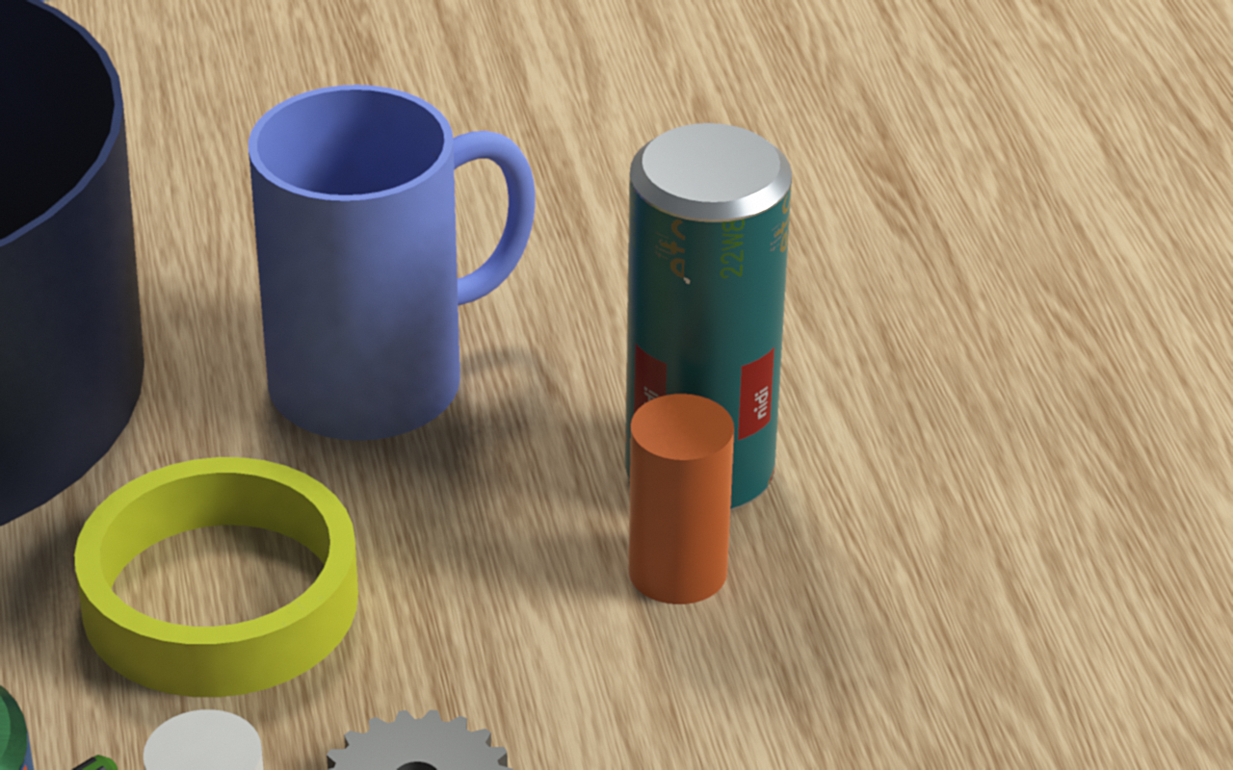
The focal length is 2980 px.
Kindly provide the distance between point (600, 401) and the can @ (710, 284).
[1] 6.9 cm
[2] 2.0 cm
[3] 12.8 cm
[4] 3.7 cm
3
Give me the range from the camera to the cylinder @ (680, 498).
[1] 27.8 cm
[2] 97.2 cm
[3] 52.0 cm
2
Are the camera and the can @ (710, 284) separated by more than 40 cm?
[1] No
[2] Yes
2
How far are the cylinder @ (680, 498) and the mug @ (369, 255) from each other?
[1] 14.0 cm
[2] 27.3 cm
1
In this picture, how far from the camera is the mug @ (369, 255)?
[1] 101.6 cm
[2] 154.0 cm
1
